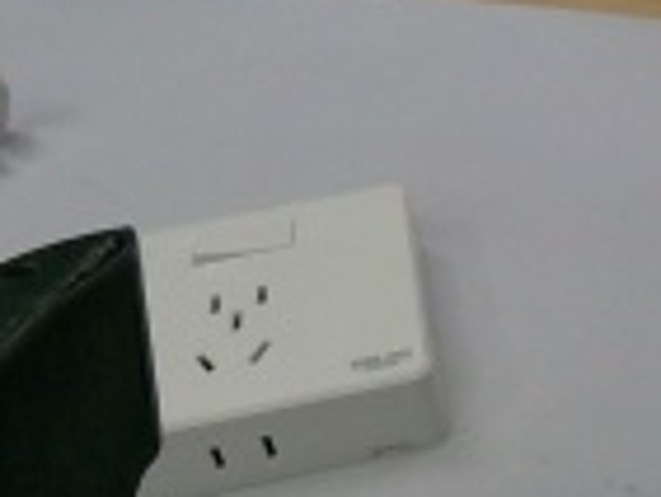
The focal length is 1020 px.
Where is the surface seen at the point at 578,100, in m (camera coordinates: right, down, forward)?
(0.094, -0.056, 0.375)

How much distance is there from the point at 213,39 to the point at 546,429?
299 mm

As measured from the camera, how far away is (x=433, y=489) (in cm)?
24.7

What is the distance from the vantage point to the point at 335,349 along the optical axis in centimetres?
26.0

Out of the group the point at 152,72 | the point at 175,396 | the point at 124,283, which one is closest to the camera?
the point at 124,283

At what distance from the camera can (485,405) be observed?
0.265 meters

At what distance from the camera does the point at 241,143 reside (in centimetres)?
40.6

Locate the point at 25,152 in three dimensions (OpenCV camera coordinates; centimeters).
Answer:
(-12.0, -4.0, 44.2)

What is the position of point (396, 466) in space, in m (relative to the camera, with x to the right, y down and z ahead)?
(0.017, 0.054, 0.257)

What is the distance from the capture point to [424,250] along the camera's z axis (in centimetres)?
32.4

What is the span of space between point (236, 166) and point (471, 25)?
129mm

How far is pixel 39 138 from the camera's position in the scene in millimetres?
450

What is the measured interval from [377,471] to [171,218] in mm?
150

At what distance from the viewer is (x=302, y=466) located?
0.854ft

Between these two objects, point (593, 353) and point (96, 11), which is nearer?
point (593, 353)

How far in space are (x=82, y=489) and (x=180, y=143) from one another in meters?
0.337

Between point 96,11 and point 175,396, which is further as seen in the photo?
point 96,11

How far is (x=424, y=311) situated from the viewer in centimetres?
26.4

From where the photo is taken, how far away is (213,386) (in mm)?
260

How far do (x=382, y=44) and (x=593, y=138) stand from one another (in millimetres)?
131

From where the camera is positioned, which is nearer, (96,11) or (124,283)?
(124,283)

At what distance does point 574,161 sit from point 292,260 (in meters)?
0.111

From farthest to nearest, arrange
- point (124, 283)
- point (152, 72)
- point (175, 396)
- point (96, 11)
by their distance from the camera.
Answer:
point (96, 11)
point (152, 72)
point (175, 396)
point (124, 283)
